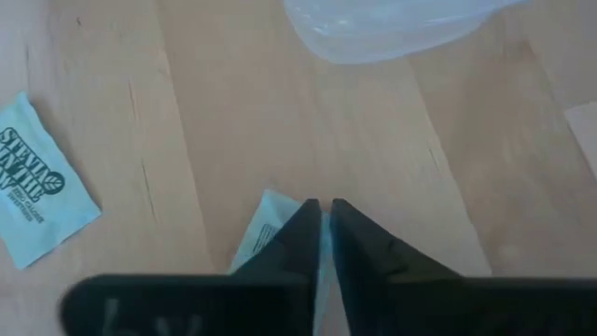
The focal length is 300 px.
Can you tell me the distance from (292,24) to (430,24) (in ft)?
0.17

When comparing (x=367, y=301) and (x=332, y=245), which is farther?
(x=332, y=245)

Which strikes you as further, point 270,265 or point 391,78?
point 391,78

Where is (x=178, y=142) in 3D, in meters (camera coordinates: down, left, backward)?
(-0.010, 0.045, -0.113)

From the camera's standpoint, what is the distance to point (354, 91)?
114mm

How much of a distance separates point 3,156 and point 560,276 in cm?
20.4

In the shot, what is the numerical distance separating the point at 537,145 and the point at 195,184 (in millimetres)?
124

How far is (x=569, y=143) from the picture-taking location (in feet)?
0.35

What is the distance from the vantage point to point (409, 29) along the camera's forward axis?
11.3 cm

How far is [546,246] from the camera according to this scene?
0.10m

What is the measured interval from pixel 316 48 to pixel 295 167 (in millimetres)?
48

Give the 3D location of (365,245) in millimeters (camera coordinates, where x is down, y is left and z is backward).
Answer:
(18, -16, -71)

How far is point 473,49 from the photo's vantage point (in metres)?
0.11

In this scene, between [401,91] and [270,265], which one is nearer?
[270,265]

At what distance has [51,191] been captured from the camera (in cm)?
11.2

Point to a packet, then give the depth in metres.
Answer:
[259, 227], 0.106 metres

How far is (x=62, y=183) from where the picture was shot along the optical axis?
0.11 m

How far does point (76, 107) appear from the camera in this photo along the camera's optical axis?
0.12 meters
